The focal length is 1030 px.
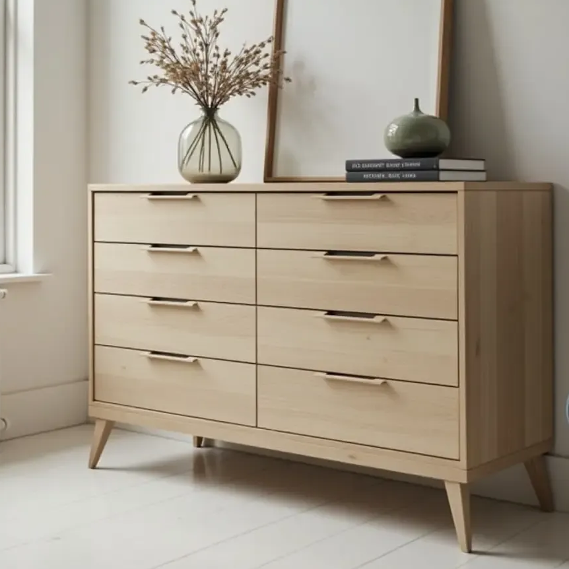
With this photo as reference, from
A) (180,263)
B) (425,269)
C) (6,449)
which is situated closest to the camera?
(425,269)

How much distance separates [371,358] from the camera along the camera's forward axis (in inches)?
99.1

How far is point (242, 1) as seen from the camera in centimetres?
330

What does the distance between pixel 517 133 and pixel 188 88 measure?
3.41ft

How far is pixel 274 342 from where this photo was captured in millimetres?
2696

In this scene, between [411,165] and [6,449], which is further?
[6,449]

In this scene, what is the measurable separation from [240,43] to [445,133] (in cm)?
96

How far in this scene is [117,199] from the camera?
3038mm

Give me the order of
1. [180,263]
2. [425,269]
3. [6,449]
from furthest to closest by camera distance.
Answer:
[6,449]
[180,263]
[425,269]

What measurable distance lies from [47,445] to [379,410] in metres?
1.41

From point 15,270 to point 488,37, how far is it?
6.08ft

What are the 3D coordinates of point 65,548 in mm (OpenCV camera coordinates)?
(-510, 616, 2409)

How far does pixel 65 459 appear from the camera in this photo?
326cm

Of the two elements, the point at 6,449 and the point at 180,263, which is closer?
the point at 180,263

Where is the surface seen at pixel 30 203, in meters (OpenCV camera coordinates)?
(-0.88, -0.28, 3.58)

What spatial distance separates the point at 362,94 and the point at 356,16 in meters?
0.22

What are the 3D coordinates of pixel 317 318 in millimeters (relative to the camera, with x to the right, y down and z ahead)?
(84, 86, 2601)

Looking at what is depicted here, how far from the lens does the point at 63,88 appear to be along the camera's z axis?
3659 mm

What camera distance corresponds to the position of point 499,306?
248 centimetres

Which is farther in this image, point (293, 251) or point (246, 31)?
point (246, 31)

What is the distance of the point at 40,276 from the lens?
3586 millimetres

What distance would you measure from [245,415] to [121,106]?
1.40 m

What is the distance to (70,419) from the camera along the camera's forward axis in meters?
3.75
